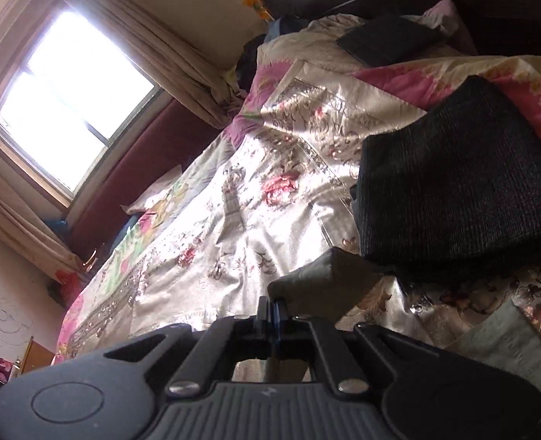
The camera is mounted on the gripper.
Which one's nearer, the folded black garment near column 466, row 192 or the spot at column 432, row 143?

the folded black garment near column 466, row 192

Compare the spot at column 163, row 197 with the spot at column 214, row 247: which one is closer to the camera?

the spot at column 214, row 247

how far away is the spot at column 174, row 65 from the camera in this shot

roughly 1.771 m

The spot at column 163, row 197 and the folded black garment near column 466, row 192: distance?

roughly 1.127 m

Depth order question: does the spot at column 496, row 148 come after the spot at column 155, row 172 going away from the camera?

no

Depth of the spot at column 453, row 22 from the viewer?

roughly 0.352 m

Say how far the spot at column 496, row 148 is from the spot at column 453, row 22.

roughly 0.350 m

